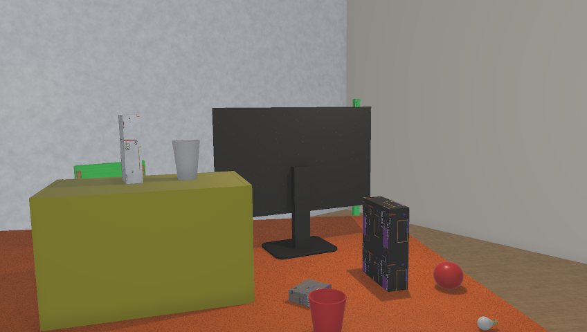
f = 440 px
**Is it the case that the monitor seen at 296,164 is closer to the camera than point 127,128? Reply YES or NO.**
NO.

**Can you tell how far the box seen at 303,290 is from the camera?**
1.069 m.

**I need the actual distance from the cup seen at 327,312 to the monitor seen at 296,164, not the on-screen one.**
0.649 m.

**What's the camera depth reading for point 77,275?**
0.952 m.

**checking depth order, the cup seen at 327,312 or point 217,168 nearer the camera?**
The cup seen at 327,312.

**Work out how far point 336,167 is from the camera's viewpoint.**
1.515 m.

